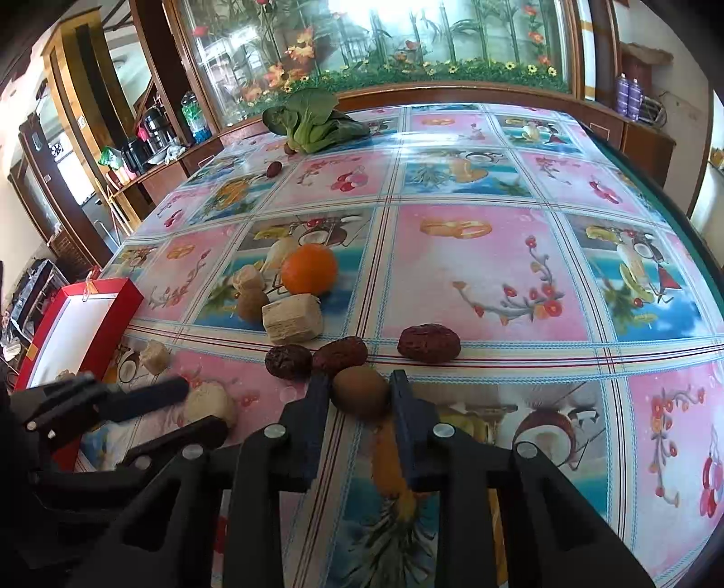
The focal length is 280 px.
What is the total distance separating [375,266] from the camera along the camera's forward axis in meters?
0.183

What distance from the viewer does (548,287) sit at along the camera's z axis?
14.3cm

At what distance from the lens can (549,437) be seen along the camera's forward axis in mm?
93

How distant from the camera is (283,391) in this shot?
138mm

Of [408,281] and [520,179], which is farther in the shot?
[520,179]

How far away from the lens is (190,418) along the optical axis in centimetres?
12.3

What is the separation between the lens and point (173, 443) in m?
0.091

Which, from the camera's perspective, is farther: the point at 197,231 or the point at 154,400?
the point at 197,231

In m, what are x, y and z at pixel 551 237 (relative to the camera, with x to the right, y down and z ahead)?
(0.143, -0.051, 0.167)

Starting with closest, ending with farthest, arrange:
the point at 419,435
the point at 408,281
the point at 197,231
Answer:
the point at 419,435, the point at 408,281, the point at 197,231

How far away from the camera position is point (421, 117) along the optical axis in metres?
0.378

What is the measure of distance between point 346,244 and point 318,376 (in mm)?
117

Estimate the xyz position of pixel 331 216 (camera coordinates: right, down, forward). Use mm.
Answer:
(-24, -78, 233)

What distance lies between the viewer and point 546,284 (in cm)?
14.4

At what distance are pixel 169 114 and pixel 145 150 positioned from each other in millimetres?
293

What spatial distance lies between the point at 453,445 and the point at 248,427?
0.105 m

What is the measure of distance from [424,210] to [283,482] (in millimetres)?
209

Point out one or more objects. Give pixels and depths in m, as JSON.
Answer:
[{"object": "small red fruit", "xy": [273, 168], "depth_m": 0.337}, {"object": "brown kiwi", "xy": [361, 390], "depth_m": 0.111}, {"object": "pale block", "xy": [293, 318], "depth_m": 0.141}]
